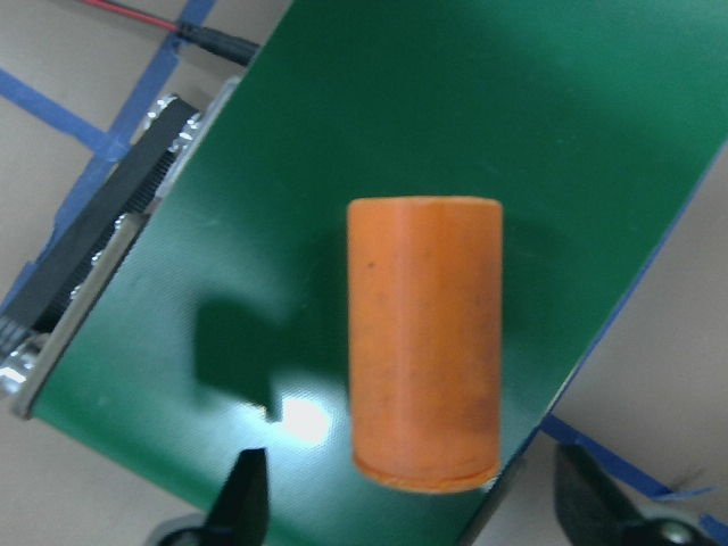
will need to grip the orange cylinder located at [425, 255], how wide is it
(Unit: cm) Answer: About 4.5 cm
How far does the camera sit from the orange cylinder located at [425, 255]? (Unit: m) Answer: About 0.145 m
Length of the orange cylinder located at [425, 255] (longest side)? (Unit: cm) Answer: About 8.3 cm
